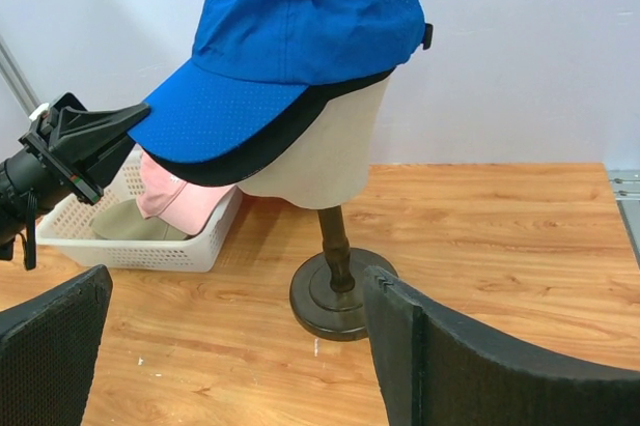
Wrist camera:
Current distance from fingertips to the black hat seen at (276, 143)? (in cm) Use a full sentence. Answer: The distance separating the black hat seen at (276, 143) from the fingertips is 22.0 centimeters.
